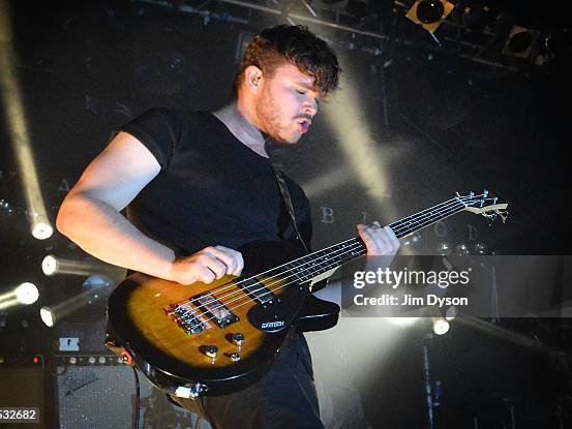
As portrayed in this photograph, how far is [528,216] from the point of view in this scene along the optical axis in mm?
7250

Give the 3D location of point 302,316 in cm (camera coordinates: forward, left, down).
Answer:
(195, -7, 41)

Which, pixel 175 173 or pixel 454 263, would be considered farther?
pixel 454 263

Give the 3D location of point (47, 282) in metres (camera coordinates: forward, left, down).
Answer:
(4.33, 2.12, 0.61)

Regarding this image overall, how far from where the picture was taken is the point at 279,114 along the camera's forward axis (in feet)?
8.40

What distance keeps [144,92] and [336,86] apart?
305 centimetres

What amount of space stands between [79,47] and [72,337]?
289cm

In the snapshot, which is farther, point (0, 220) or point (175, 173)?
point (0, 220)

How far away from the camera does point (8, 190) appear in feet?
15.8

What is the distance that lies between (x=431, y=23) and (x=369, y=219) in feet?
8.11

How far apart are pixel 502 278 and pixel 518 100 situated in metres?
2.43

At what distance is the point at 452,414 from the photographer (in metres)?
5.98

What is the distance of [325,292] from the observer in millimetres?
2620

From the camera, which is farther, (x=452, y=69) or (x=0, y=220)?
(x=452, y=69)

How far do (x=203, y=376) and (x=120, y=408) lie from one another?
2.91m

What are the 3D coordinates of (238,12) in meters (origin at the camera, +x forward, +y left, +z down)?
(5.42, 0.53, -2.24)

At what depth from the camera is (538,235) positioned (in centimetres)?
729

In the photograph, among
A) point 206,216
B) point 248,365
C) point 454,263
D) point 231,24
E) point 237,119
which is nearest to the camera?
point 248,365

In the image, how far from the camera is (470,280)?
6.57 m

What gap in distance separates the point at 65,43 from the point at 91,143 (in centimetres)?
103

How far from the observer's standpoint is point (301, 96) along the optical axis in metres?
2.60

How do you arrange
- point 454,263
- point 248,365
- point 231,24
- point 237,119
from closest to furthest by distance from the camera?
1. point 248,365
2. point 237,119
3. point 231,24
4. point 454,263

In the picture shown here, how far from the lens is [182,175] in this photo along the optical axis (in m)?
2.12
